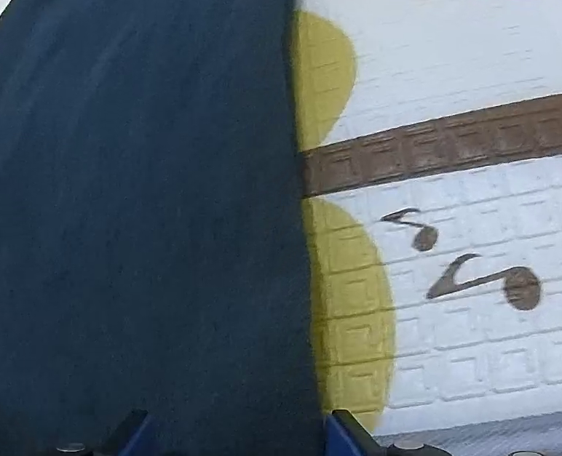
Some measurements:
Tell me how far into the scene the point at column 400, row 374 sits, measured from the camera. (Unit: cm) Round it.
It's about 17 cm away.
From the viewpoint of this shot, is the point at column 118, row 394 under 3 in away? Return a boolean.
false
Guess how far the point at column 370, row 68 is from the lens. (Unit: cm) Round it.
Roughly 25 cm.
